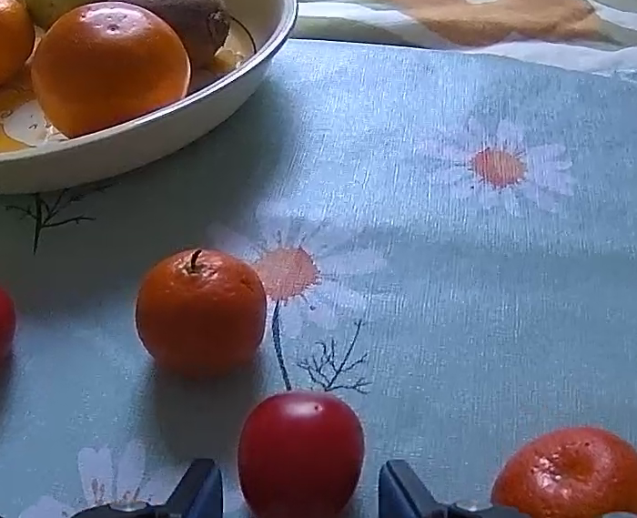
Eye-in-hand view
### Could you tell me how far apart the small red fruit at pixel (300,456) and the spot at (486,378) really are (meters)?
The segment joining the small red fruit at pixel (300,456) and the spot at (486,378) has a length of 0.077 m.

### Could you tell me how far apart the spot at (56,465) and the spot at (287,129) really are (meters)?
The segment joining the spot at (56,465) and the spot at (287,129) has a length of 0.163 m.

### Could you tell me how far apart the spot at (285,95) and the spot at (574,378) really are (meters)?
The segment joining the spot at (285,95) and the spot at (574,378) has a length of 0.176 m.

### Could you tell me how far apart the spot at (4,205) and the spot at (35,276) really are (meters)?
The segment joining the spot at (4,205) and the spot at (35,276) has a length of 0.048 m.

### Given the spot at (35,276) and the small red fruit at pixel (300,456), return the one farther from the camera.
Of the spot at (35,276) and the small red fruit at pixel (300,456), the more remote from the camera is the spot at (35,276).

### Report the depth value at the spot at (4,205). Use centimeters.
The depth of the spot at (4,205) is 25.1 cm.

